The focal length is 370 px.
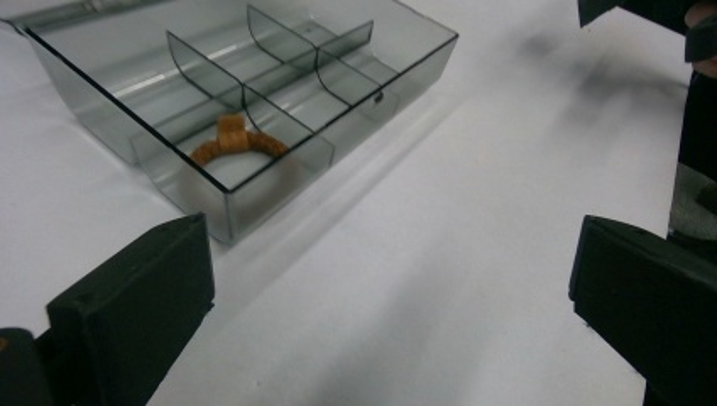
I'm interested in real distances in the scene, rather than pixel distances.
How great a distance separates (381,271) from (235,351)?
0.069 m

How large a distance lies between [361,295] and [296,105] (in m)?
0.122

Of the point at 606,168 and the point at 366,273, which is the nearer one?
the point at 366,273

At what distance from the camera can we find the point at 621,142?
27.5 cm

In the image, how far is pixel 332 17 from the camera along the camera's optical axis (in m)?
0.273

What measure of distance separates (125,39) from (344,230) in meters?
0.150

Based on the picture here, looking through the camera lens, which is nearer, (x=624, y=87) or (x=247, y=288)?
(x=247, y=288)

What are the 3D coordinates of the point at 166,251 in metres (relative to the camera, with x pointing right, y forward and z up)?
(-0.036, 0.069, -0.009)

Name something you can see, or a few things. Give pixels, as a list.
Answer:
- orange ring [237,142]

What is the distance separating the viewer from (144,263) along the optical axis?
0.065 m

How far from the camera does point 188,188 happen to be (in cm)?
13.9

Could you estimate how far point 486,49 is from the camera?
0.320m

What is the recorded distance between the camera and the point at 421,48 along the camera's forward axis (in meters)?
0.245

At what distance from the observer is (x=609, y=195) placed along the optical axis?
0.235 m

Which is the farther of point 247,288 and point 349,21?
point 349,21

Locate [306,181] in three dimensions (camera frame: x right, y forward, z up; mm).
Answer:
(-25, 179, 10)

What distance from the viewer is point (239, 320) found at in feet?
0.465

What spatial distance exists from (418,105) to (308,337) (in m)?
0.170
